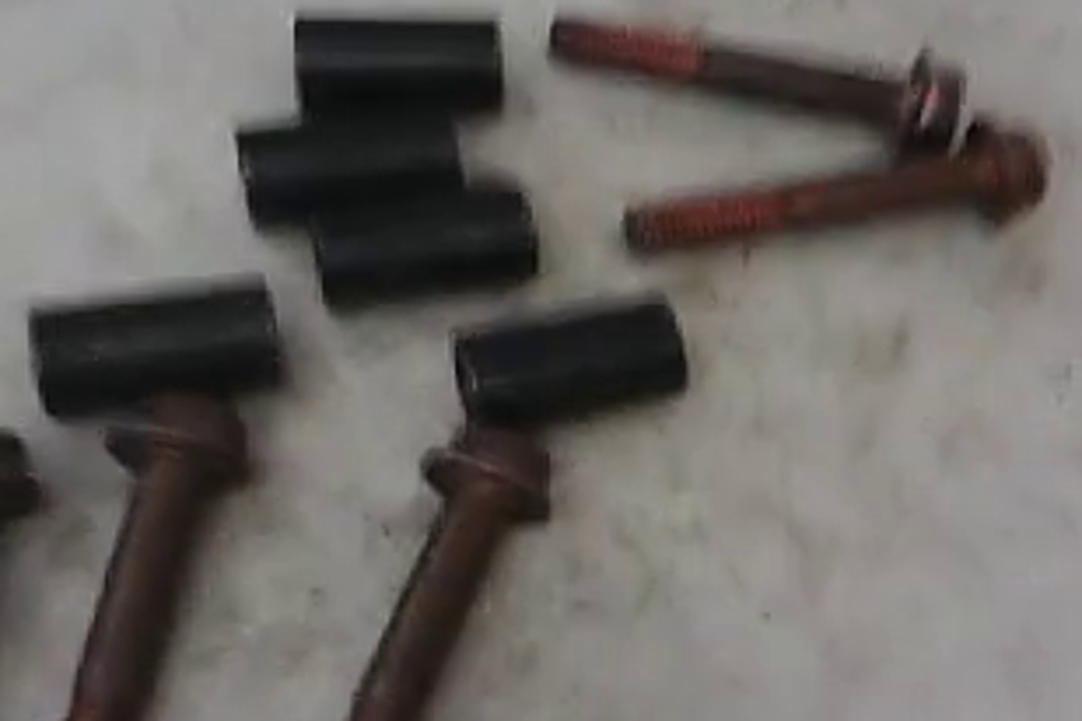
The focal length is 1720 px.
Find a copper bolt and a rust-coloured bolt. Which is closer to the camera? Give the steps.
Copper bolt: at (999, 176), depth ≈ 28.6 cm
Rust-coloured bolt: at (495, 474), depth ≈ 24.1 cm
Comparison: 24.1 < 28.6
Answer: rust-coloured bolt
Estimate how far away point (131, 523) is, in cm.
23.4
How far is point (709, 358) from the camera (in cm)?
27.0
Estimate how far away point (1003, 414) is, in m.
0.275
